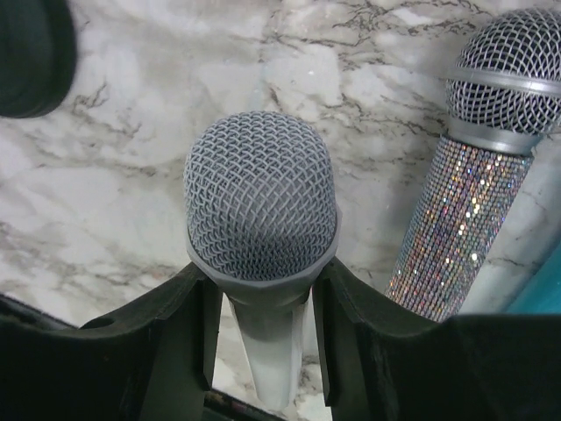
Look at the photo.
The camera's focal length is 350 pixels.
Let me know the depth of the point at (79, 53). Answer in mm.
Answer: 211 millimetres
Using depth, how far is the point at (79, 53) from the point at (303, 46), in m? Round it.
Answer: 0.14 metres
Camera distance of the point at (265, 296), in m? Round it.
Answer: 0.09 metres
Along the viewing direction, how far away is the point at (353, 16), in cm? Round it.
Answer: 17 centimetres
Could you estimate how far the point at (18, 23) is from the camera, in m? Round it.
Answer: 0.20 metres
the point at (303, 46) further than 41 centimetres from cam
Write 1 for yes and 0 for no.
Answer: 0
